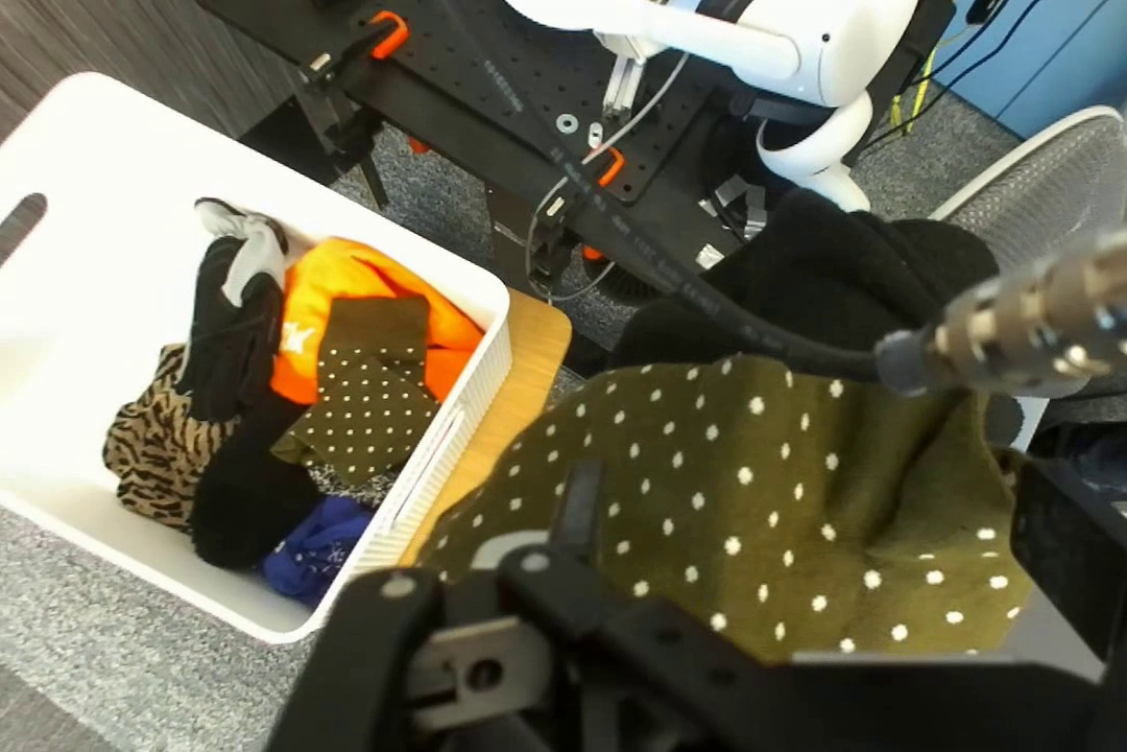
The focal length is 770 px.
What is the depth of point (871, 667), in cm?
9.5
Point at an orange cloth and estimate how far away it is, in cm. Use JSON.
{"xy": [344, 261], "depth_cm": 65.8}
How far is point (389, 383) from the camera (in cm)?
61.3
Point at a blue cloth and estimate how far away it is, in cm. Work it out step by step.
Location: (318, 547)
Edges: (282, 595), (345, 496)
Apparent size = sqrt((345 - 282)**2 + (595 - 496)**2) = 117 px
Physical size ~ 9.0 cm
Distance from the camera = focal length * physical size / apparent size = 770 * 9.0 / 117 = 59.2 cm
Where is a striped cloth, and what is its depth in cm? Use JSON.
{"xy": [156, 440], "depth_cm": 63.1}
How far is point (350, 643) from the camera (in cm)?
9.5
